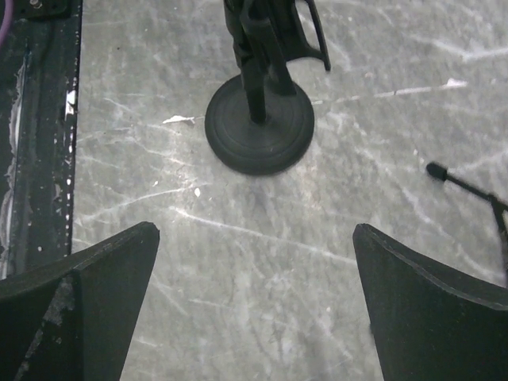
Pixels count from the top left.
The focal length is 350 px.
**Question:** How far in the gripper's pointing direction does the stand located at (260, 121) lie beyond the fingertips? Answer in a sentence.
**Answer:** The approach-axis offset between the TCP and the stand located at (260, 121) is 19.5cm.

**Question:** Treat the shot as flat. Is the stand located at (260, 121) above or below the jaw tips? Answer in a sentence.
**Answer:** In the shot, the stand located at (260, 121) is above the jaw tips.

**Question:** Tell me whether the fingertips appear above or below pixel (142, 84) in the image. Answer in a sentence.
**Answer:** In the image, the fingertips are below pixel (142, 84).

